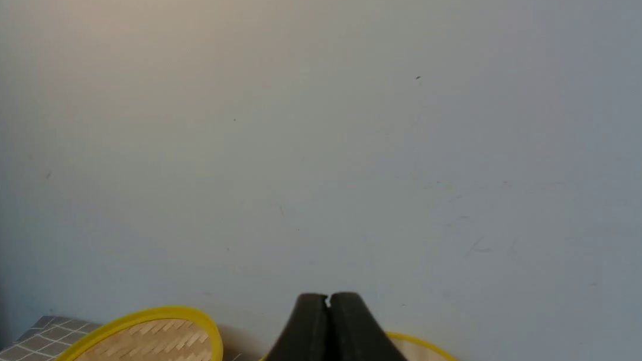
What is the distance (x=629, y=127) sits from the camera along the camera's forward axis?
0.506 metres

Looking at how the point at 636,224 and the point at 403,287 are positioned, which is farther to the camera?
the point at 403,287

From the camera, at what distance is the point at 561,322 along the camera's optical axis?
1.923 ft

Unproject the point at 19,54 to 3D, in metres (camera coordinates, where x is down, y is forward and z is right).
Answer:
(-0.199, 0.850, -0.478)

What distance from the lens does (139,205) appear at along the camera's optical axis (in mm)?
827

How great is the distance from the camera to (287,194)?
697 millimetres

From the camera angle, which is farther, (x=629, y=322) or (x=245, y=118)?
(x=245, y=118)

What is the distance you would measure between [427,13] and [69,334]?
0.806 meters

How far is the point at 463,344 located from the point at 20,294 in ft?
2.841

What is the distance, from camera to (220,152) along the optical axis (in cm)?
72.6

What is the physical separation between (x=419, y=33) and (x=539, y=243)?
255mm

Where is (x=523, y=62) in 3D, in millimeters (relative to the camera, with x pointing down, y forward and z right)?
(-115, 530, 196)

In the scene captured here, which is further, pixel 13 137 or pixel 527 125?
pixel 13 137

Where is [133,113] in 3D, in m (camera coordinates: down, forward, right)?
(-0.098, 0.777, -0.271)

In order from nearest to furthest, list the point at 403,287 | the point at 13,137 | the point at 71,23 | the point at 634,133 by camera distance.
the point at 634,133 → the point at 403,287 → the point at 71,23 → the point at 13,137

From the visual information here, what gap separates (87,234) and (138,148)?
0.217m

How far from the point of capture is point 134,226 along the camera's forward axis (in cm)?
84.4

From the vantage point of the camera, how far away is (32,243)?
97.9cm

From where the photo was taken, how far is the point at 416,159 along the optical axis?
60.5cm

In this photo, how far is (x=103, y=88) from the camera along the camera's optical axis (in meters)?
0.790

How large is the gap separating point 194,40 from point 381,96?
262 mm

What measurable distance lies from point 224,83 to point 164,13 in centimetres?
12.3

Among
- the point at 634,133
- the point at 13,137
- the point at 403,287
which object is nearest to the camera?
the point at 634,133
